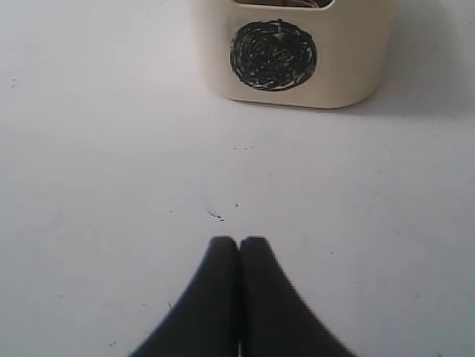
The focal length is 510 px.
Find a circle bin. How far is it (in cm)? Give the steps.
Position in the image: (318, 58)
Edge pixels: (188, 8), (396, 8)
Size in pixels = 396 − 188 = 208 px
Real size ≈ 15.2 cm
Depth = focal length × real size ÷ size in pixels = 510 × 15.2 ÷ 208 = 37.3 cm
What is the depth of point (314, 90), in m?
0.41
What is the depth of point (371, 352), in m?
0.26
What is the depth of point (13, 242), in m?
0.33
